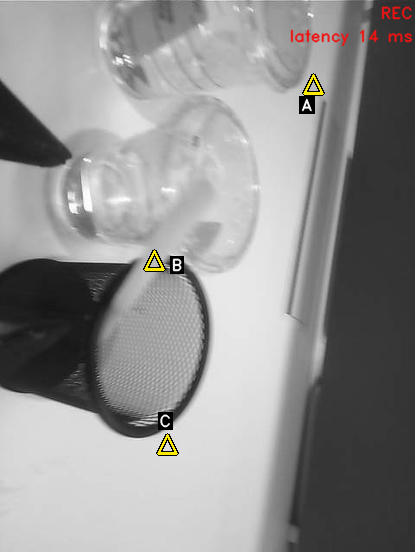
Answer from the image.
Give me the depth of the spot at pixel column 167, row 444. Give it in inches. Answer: 14.3 inches
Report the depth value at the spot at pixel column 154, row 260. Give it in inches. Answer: 7.4 inches
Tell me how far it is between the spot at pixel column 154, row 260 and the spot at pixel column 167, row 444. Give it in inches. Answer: 9.4 inches
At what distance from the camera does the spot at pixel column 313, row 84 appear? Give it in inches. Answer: 24.6 inches
